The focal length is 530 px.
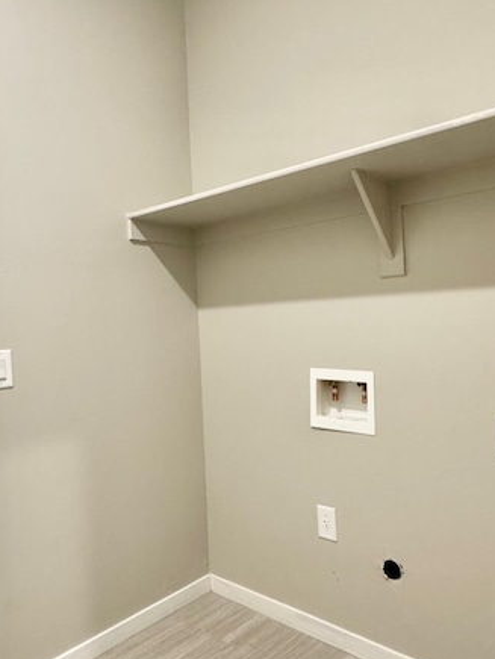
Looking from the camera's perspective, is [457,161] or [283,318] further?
[283,318]

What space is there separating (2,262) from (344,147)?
1214mm

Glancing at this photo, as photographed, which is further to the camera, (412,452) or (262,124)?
(262,124)

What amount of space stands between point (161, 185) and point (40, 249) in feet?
2.10

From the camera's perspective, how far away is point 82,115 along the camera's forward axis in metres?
1.90

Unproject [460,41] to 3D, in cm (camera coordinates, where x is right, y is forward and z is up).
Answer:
(62, 161, 85)

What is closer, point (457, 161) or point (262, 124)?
point (457, 161)

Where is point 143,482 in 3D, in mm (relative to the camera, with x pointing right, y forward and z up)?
(-420, 2070, -605)

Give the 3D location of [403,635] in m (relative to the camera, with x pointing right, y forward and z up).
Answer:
(0.50, 1.78, -1.00)

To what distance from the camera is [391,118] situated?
175 centimetres

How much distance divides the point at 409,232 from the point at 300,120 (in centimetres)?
62

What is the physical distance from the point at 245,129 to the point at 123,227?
64cm

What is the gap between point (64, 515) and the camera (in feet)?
5.89

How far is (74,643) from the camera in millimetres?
1805

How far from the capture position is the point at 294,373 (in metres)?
2.02

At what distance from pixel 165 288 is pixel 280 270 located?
1.62ft

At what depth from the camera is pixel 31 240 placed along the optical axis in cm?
174

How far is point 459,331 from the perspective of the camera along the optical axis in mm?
1634

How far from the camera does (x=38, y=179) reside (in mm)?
1762

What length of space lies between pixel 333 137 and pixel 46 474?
153 cm

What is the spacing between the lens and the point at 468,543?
164 centimetres
